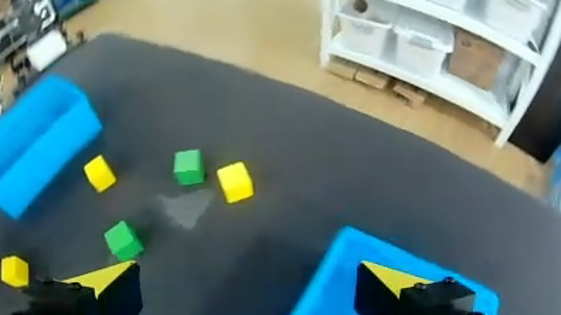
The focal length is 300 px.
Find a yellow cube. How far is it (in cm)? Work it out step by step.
Pixel: (235, 179)
Edge pixels: (229, 166), (242, 199)
Size in pixels = √((242 - 229)² + (199 - 166)²) = 35 px
Actual size ≈ 4.1 cm
Distance from the camera = focal length × actual size / size in pixels = 300 × 4.1 / 35 = 35.1 cm
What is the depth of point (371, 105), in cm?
145.8
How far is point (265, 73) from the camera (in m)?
1.713
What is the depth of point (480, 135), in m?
1.254
